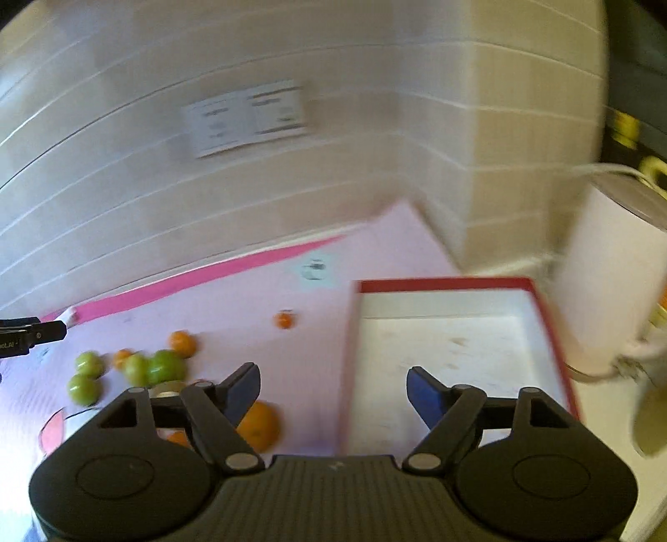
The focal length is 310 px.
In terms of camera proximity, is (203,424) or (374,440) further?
(374,440)

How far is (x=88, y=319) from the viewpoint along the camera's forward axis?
465 mm

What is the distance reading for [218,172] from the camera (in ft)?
1.384

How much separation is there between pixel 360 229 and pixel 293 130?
188 millimetres

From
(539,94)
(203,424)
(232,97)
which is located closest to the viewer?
(203,424)

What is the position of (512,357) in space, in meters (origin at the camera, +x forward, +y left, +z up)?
(0.330, -0.212, -0.076)

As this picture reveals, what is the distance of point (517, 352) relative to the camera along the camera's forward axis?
33.5 cm

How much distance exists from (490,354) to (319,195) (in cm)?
35.4

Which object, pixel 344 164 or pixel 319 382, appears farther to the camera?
pixel 344 164

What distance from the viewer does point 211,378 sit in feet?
1.210

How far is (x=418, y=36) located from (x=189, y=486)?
0.444 m

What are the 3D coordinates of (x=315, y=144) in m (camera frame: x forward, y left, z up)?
(0.435, 0.034, 0.228)

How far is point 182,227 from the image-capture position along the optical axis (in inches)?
18.20

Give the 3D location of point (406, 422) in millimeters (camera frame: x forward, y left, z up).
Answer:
(302, -71, -134)

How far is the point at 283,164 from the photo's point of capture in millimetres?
444

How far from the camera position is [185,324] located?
0.437 metres

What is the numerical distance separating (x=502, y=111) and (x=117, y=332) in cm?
64.6

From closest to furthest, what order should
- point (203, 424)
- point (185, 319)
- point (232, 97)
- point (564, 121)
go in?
point (203, 424) < point (564, 121) < point (232, 97) < point (185, 319)

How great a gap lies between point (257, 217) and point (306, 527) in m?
0.498

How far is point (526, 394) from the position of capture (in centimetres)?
7.9

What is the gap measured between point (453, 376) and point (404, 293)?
0.370 feet

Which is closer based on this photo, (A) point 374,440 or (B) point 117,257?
(A) point 374,440

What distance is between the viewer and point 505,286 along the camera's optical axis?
0.340 meters
